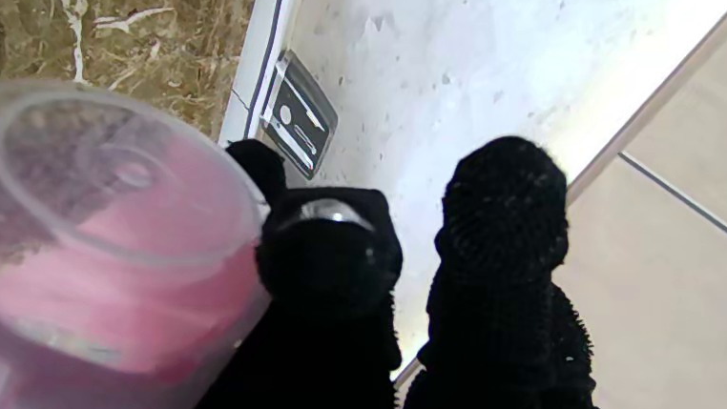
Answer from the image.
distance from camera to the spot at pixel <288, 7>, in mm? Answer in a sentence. From where the picture was taken, the spot at pixel <288, 7> is about 523 mm away.
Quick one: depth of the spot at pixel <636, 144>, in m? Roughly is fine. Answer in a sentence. Looking through the camera, the spot at pixel <636, 144> is about 0.36 m away.
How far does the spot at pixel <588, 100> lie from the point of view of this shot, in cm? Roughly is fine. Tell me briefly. The depth of the spot at pixel <588, 100> is 36 cm.
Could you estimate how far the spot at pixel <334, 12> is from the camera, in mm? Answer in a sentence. Along the camera's viewing axis, the spot at pixel <334, 12> is 479 mm out.
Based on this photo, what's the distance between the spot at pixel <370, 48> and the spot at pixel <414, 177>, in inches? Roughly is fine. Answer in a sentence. The 3D distance between the spot at pixel <370, 48> and the spot at pixel <414, 177> comes to 5 in.
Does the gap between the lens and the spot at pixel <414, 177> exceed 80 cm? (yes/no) no
